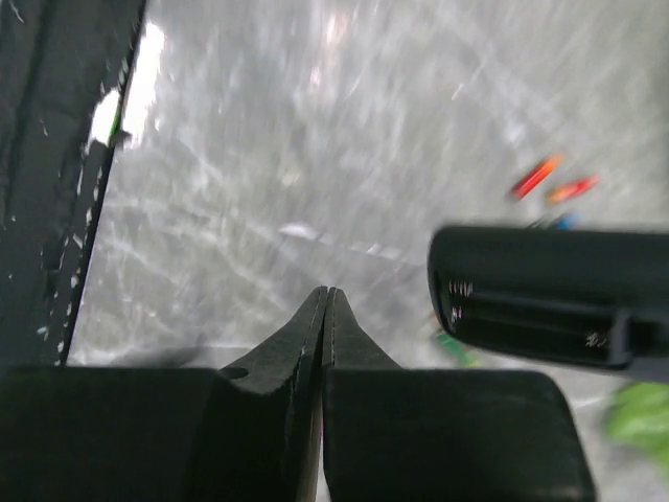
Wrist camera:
Of the pair pixel (504, 39) and pixel (92, 139), the one farther out is pixel (504, 39).
From where the picture was taken, pixel (643, 268) is about 10 cm away.
The actual distance between pixel (328, 336) and pixel (643, 268) is close to 8 cm.
The camera's distance to pixel (328, 336) comes out to 10 cm.
The depth at pixel (158, 321) is 25 cm.
Seen from the camera, pixel (148, 127) lies at a depth of 24 cm.
The depth at pixel (250, 275) is 27 cm.
